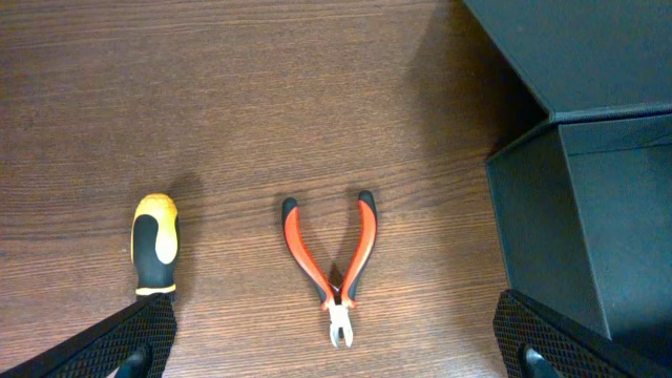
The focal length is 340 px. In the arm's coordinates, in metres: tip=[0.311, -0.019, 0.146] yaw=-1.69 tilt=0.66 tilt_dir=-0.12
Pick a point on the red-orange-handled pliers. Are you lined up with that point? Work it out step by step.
Red-orange-handled pliers: pixel (337, 297)
Where the gripper would land if lowered vertically: (333, 281)
Error right in the image ≈ 0.002 m
Error up in the image ≈ -0.011 m
Image right, in the arm's axes = (cos(yaw), sin(yaw)) = (cos(-1.69), sin(-1.69)) = (-0.119, -0.993)
Image up, in the arm's axes = (-sin(yaw), cos(yaw)) = (0.993, -0.119)
Move = error right × image right + error up × image up = 0.002 × (-0.119, -0.993) + (-0.011) × (0.993, -0.119) = (-0.011, -0.001) m
New position = tip + move = (0.311, -0.019) + (-0.011, -0.001) = (0.300, -0.020) m
Length of the move = √((-0.011)² + (-0.001)²) = 0.011 m
Lined up (within 0.02 m)? 0.011 < 0.02, so yes
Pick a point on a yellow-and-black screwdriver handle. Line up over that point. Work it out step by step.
Yellow-and-black screwdriver handle: pixel (154, 234)
Where the gripper would land if lowered vertically: (333, 281)
Error right in the image ≈ -0.117 m
Error up in the image ≈ 0.029 m
Image right, in the arm's axes = (cos(yaw), sin(yaw)) = (cos(-1.69), sin(-1.69)) = (-0.119, -0.993)
Image up, in the arm's axes = (-sin(yaw), cos(yaw)) = (0.993, -0.119)
Move = error right × image right + error up × image up = -0.117 × (-0.119, -0.993) + 0.029 × (0.993, -0.119) = (0.043, 0.113) m
New position = tip + move = (0.311, -0.019) + (0.043, 0.113) = (0.354, 0.094) m
Length of the move = √(0.043² + 0.113²) = 0.121 m
Lined up already (within 0.02 m)? 0.121 ≥ 0.02, so no
